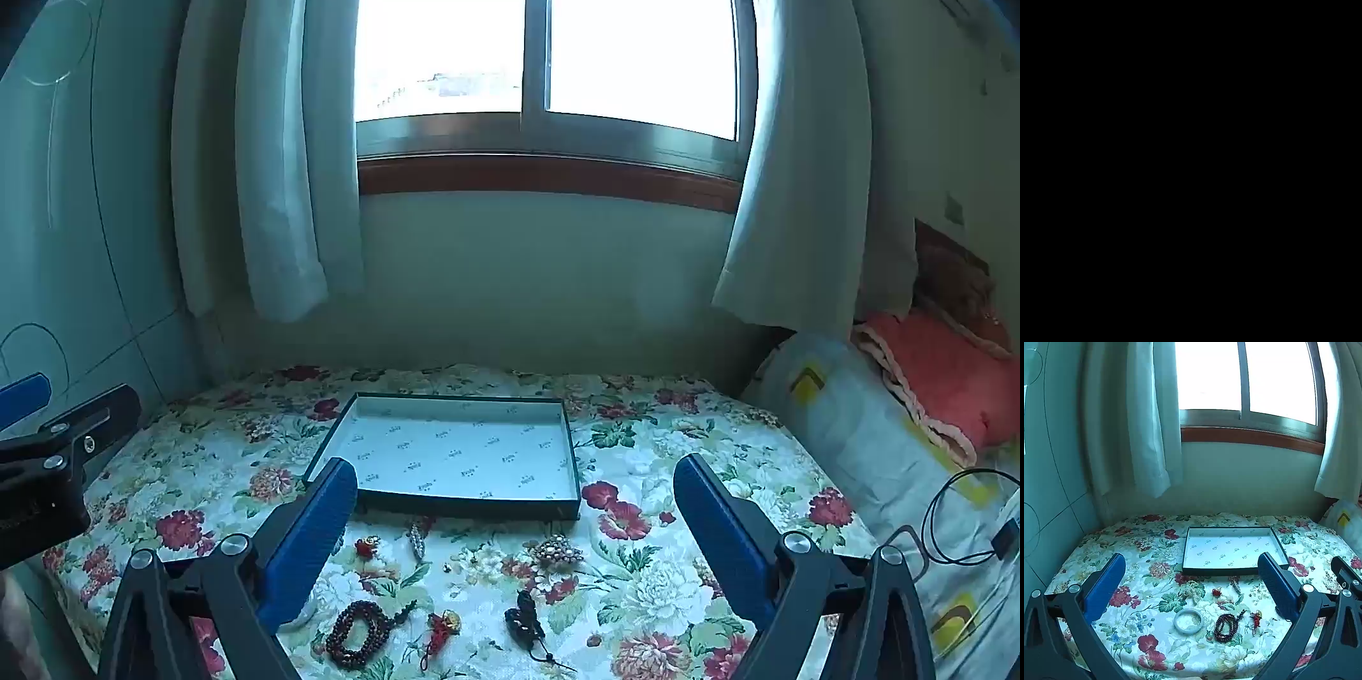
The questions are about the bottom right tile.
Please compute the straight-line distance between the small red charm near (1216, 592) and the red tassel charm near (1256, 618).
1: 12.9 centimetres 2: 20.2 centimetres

1

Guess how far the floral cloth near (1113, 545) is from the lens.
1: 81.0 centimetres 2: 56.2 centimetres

2

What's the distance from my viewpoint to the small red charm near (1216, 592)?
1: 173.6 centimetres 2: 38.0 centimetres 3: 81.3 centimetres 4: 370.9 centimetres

2

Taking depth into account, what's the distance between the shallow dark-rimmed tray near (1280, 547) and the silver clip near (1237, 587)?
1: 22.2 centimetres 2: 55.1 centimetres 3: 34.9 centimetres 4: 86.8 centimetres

1

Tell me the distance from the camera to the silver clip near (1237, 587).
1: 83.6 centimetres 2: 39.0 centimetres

2

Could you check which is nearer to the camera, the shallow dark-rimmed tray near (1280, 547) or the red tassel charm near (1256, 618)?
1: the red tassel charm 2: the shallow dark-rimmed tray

1

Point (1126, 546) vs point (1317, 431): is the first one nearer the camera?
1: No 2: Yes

2

